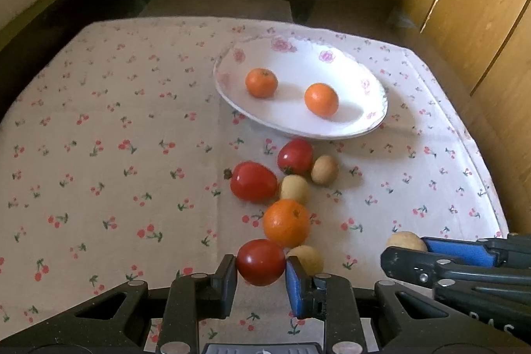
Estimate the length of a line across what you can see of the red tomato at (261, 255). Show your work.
Actual size ≈ 2.4 cm
Edges: (261, 239), (261, 285)
Apparent size = 285 - 239 = 46 px
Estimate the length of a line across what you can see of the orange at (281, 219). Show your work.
Actual size ≈ 3.3 cm
Edges: (265, 211), (308, 233)
Apparent size = √((308 - 265)² + (233 - 211)²) = 48 px
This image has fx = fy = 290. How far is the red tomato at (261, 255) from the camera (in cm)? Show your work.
Depth = focal length · actual size / apparent size = 290 · 2.4 / 46 = 15.1 cm
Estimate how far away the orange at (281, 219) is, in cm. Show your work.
Depth = focal length · actual size / apparent size = 290 · 3.3 / 48 = 19.9 cm
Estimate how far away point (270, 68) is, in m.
0.317
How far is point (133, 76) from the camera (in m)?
0.292
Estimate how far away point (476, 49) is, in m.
0.651
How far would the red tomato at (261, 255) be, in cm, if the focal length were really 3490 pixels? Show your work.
Depth = focal length · actual size / apparent size = 3490 · 2.4 / 46 = 182.1 cm
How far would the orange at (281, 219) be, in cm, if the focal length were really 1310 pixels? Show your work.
Depth = focal length · actual size / apparent size = 1310 · 3.3 / 48 = 90.1 cm
